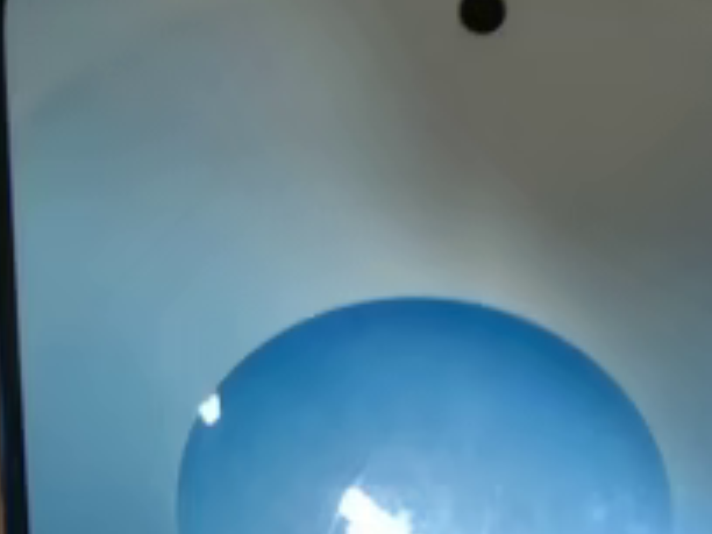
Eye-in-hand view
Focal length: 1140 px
Please tell me the depth of the point at [535, 427] as seen from the camera. Answer in meters.
Answer:
0.095
Under 0.2 m from the camera, the point at [609, 333]?
Answer:
yes
Say the depth of the point at [396, 151]. Answer in meters.
Answer:
0.090
How far is the point at [546, 137] from where the picture was taken? Answer in meters.
Answer:
0.089
Less than 0.05 m from the camera: is that where the point at [225, 326] is?
Answer:
no
The point at [546, 137] to the point at [448, 82], how far? Answer in meters.
Answer:
0.009
How far is the point at [448, 82] from where the picture was taken? Answer in meters.
Answer:
0.088
